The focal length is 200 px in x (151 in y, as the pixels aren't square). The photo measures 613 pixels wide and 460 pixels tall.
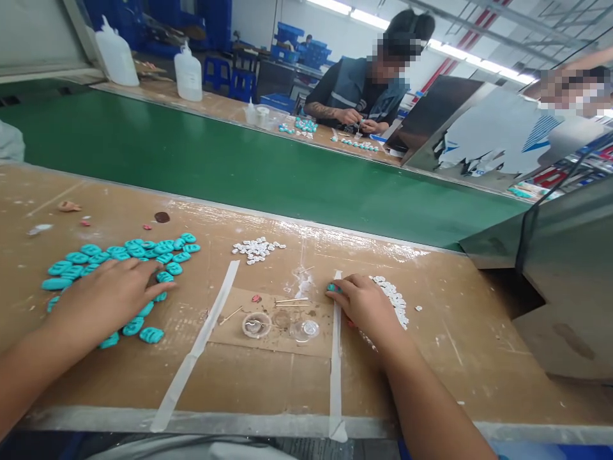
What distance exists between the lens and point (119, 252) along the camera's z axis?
0.272 metres

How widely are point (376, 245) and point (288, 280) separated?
25.0cm

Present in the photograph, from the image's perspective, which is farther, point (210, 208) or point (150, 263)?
point (210, 208)

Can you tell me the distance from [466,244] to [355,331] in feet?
1.637

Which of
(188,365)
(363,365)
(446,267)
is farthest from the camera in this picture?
(446,267)

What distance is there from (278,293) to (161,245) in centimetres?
21.3

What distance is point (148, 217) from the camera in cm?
34.3

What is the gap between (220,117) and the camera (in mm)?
750

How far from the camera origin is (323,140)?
0.915 m

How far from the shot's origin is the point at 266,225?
0.428 metres

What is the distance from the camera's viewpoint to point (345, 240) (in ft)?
1.547

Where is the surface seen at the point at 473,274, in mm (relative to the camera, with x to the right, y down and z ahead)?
(417, 150, 545)

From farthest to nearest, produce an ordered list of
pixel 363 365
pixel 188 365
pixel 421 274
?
pixel 421 274
pixel 363 365
pixel 188 365

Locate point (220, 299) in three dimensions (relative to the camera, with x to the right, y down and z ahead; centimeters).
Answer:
(-12.9, 14.0, 29.0)

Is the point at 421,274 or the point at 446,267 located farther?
the point at 446,267

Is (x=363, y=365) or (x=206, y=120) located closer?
(x=363, y=365)

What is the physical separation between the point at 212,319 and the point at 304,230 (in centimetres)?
28.0

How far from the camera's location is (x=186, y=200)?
1.323ft

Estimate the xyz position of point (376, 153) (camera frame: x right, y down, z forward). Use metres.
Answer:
(0.339, -0.498, 1.034)

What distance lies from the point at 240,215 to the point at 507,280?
71.2 cm

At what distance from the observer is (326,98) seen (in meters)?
1.031

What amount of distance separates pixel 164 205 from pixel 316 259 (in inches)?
12.88

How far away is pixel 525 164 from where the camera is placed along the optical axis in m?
0.994
